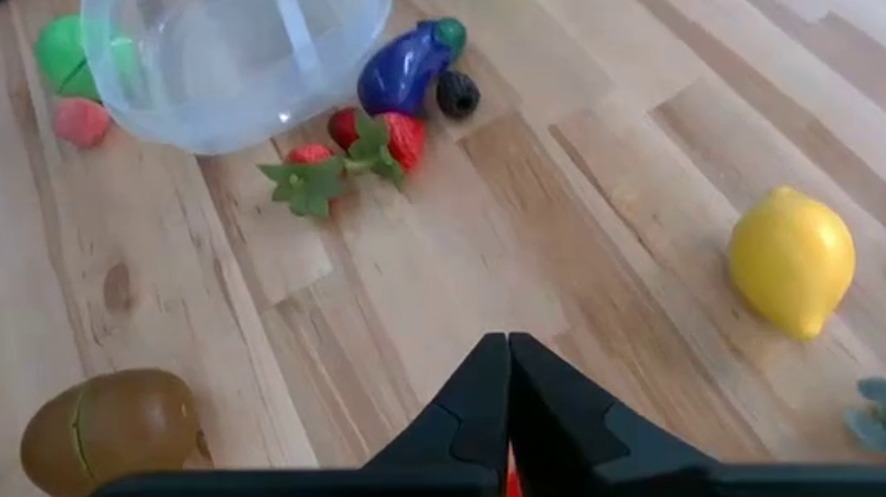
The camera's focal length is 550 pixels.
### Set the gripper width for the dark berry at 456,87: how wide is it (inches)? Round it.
1in.

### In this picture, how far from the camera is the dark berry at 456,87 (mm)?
288mm.

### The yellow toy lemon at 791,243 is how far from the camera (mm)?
206mm.

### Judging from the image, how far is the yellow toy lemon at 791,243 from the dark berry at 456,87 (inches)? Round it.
7in.

